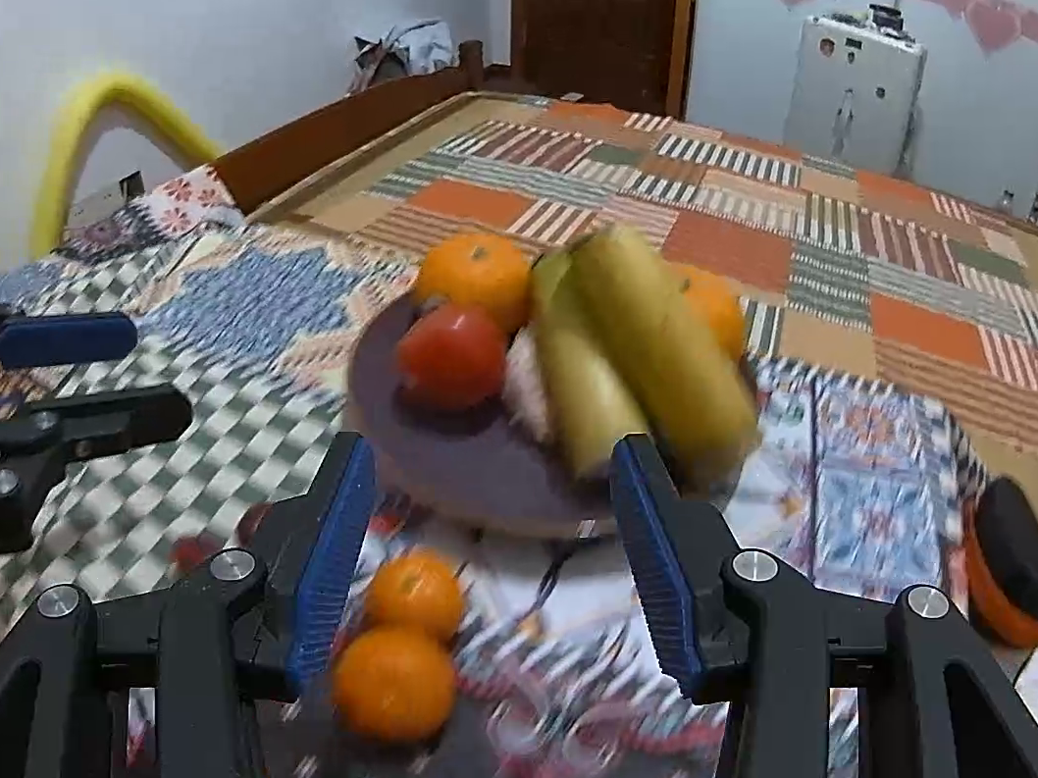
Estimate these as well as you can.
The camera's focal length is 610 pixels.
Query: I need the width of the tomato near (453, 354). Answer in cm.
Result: 4.7 centimetres
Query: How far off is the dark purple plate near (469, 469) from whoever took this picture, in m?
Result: 0.246 metres
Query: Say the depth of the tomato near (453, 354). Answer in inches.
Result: 10.0 inches
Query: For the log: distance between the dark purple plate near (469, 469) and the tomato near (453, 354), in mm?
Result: 48 millimetres
